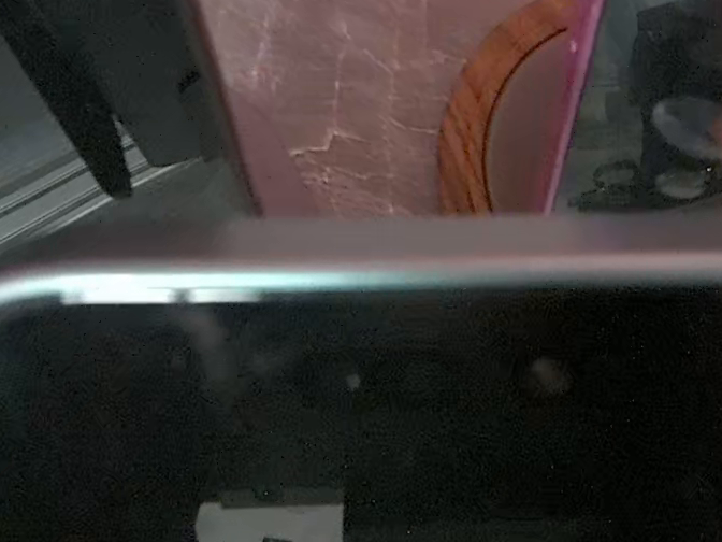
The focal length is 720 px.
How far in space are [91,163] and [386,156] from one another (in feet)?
0.41

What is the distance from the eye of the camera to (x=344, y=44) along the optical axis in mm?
195

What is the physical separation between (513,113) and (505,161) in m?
0.01

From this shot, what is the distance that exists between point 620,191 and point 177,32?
0.259 feet

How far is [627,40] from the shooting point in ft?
0.31

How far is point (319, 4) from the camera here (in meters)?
0.20

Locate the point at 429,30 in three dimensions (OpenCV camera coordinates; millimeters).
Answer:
(19, -61, 195)

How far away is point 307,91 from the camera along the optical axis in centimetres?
19.4

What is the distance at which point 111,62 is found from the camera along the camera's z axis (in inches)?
2.60

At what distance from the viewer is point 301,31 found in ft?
0.64

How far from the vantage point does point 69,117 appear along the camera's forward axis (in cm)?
7.0

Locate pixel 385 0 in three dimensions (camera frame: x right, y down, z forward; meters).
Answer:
(0.007, -0.069, 0.195)

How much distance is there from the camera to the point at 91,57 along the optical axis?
6.5cm

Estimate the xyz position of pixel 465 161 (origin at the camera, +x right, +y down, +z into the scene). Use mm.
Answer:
(28, -27, 185)

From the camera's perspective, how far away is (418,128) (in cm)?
19.4
